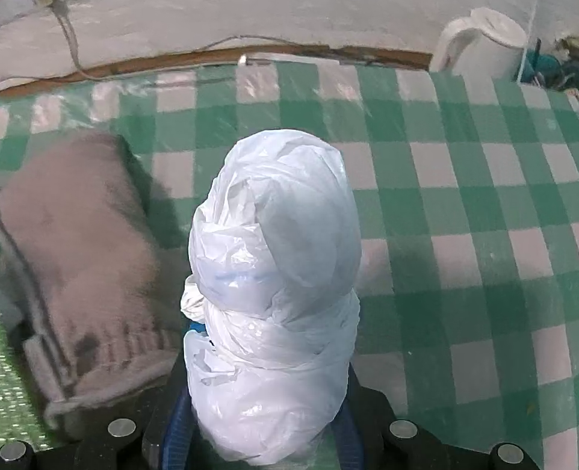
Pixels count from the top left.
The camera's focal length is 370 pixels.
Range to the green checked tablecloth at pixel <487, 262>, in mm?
217 mm
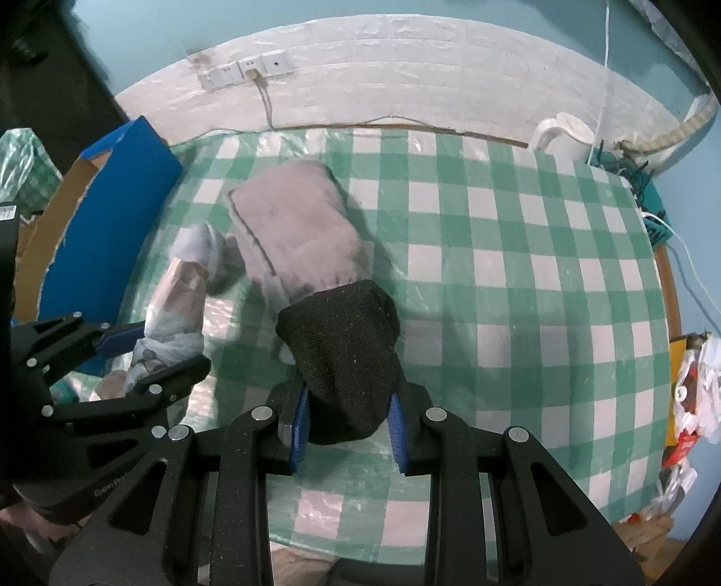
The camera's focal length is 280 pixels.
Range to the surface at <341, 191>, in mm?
264 mm
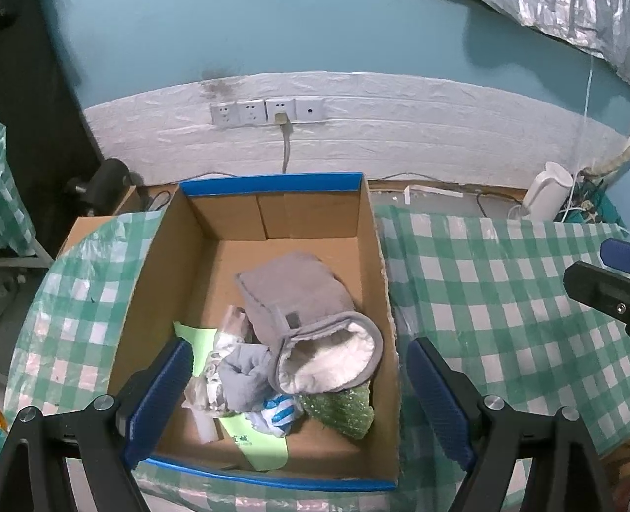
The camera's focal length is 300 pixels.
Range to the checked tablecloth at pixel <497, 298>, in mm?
357 mm
